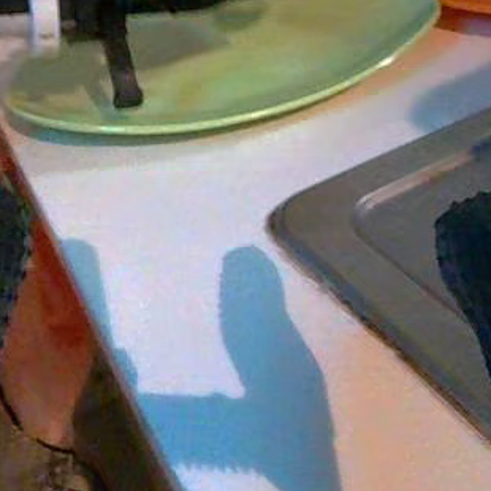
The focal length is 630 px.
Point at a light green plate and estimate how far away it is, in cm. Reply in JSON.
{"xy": [244, 60], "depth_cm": 34.4}
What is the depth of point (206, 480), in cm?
15.4
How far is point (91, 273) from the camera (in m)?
0.23
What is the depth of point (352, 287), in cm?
18.6
